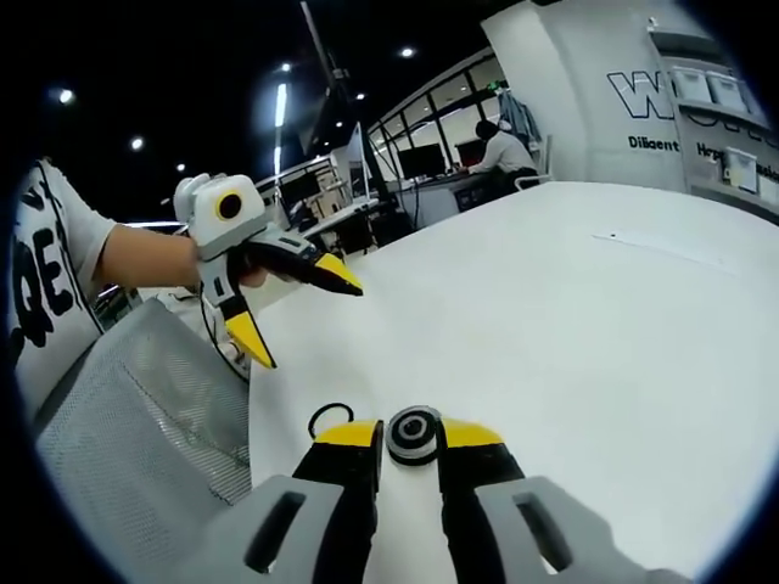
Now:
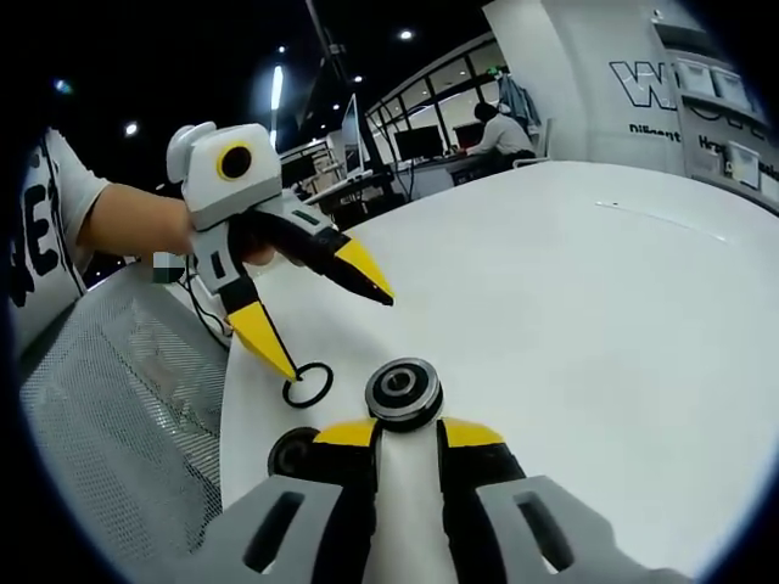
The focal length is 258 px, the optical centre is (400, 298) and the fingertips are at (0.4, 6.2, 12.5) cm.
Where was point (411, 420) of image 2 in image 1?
[424, 457]
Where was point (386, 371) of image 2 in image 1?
[402, 417]
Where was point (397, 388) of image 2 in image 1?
[412, 432]
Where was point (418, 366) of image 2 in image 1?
[427, 413]
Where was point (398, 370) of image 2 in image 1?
[412, 417]
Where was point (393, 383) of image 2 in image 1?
[408, 428]
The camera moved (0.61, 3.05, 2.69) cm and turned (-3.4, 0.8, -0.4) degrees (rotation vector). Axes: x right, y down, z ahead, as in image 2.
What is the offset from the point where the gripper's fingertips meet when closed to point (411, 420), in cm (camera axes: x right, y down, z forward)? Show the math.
Match in image 1: (424, 457)
Lens distortion: too large to triangulate
Estimated depth ≈ 11.9 cm
Right of the camera ≈ 0.5 cm
Down from the camera ≈ 6.2 cm
Offset = (right, down, depth) - fingertips = (0.5, 6.2, 11.9) - (0.4, 6.2, 12.5) = (0.1, 0.0, -0.6) cm
Between the fingers? yes
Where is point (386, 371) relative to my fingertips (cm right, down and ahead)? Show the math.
Match in image 1: (402, 417)
Lens distortion: too large to triangulate
Estimated depth ≈ 14.4 cm
Right of the camera = (x - centre x) · depth / focal length = (386 - 400) · 14.4 / 258 = -0.8 cm
Down from the camera = (y - centre y) · depth / focal length = (371 - 298) · 14.4 / 258 = 4.1 cm
Offset = (right, down, depth) - fingertips = (-0.8, 4.1, 14.4) - (0.4, 6.2, 12.5) = (-1.2, -2.1, 1.9) cm
Between the fingers? no
